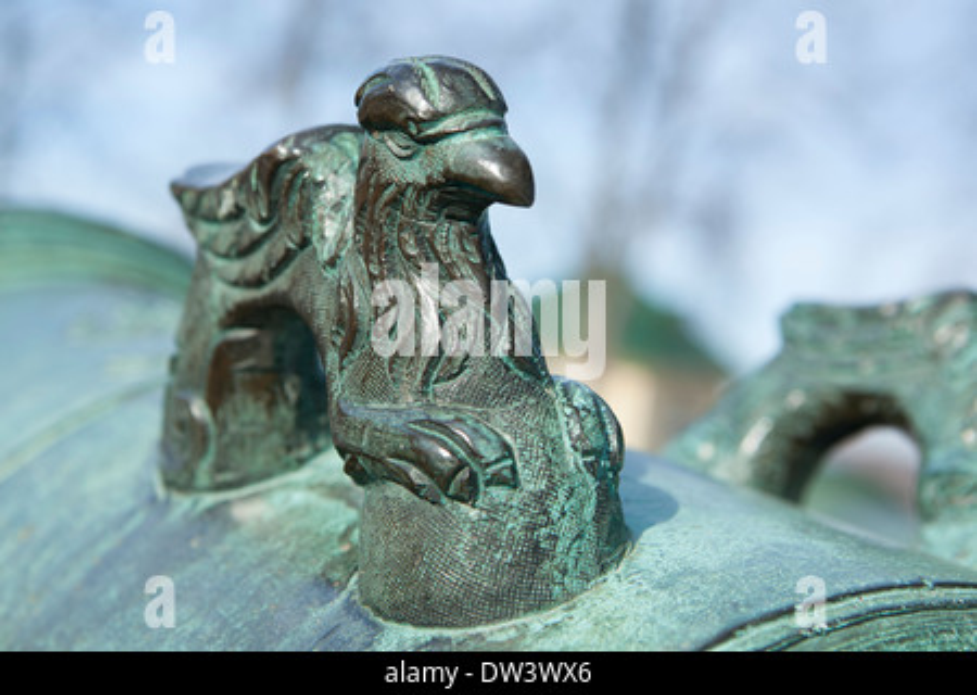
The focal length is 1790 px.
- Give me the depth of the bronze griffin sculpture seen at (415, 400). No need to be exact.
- 82 cm
